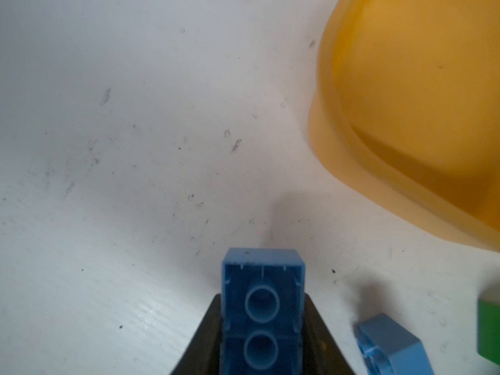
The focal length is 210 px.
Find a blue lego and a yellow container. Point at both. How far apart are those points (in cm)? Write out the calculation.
Blue lego: at (262, 274), depth ≈ 8.1 cm
Yellow container: at (435, 112), depth ≈ 15.4 cm
Difference across the image ≈ 15.0 cm
Depth difference = 15.4 - 8.1 = 7.3 cm
Distance = √(difference across the image² + depth difference²) = √(15.0² + 7.3²) = 16.7 cm
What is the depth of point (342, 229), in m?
0.143
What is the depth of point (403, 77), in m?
0.157
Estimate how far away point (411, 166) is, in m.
0.148
